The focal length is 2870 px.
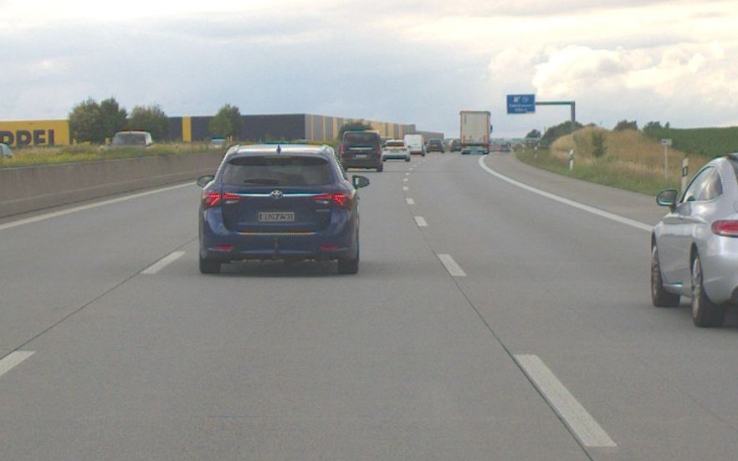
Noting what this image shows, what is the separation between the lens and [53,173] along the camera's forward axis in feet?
196

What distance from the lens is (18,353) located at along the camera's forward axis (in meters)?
20.1

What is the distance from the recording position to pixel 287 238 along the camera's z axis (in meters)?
29.5

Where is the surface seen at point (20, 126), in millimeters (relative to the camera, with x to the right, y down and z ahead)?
(-7303, -2154, 60005)

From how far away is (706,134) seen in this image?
74.7 metres

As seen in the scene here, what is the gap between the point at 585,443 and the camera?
567 inches

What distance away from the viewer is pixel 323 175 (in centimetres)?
2951

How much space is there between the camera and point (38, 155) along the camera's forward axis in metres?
60.7

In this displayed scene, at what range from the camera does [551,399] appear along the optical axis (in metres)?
16.9

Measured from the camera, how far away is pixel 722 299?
77.8ft
